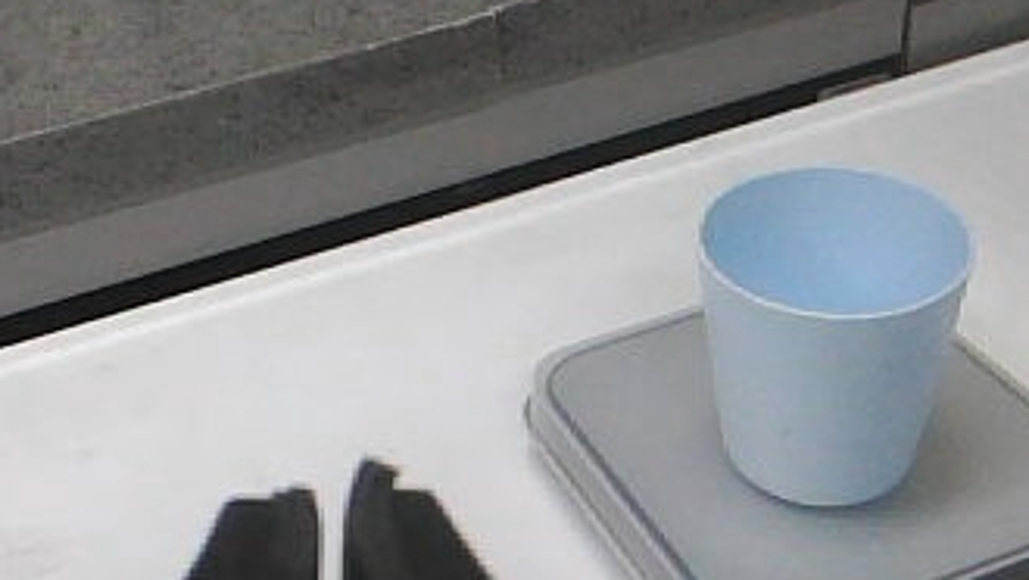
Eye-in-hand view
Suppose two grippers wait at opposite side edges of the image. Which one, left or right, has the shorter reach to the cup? Right
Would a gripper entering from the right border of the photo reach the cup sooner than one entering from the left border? Yes
